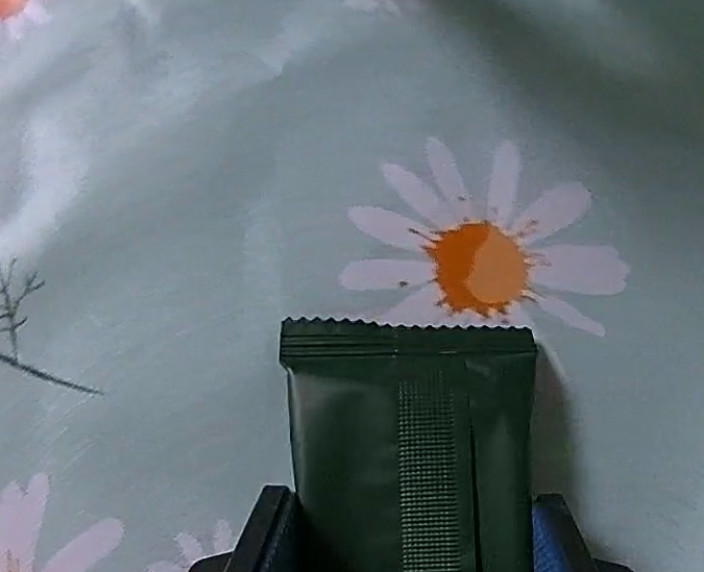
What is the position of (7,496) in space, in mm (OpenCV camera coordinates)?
(-80, 46, 127)

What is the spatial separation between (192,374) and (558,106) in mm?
113

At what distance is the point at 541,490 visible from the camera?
0.123 meters

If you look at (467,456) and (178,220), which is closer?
(467,456)

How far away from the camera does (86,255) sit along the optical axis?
0.147m

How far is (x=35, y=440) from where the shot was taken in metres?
0.131

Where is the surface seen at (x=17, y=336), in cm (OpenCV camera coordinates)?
(-8.1, 1.0, 14.0)

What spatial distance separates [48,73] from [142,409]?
0.348 ft

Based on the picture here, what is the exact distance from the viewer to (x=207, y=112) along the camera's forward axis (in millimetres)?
160

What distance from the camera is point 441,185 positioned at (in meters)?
0.151

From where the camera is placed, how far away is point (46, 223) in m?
0.150

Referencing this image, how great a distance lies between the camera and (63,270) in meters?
0.146

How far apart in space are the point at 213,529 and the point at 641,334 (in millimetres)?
104

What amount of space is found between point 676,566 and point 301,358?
0.301ft

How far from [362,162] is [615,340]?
0.239ft

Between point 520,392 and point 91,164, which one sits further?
point 91,164

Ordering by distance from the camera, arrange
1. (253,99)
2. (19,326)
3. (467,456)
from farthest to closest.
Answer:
(253,99) → (19,326) → (467,456)

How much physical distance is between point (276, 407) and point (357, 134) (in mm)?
69

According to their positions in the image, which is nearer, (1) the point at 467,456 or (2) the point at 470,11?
(1) the point at 467,456

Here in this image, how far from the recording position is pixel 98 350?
13.9cm

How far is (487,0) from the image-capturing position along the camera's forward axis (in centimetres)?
17.3

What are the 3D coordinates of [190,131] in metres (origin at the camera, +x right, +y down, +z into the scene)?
(-0.042, -0.040, 0.158)

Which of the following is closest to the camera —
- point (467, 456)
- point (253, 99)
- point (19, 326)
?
point (467, 456)
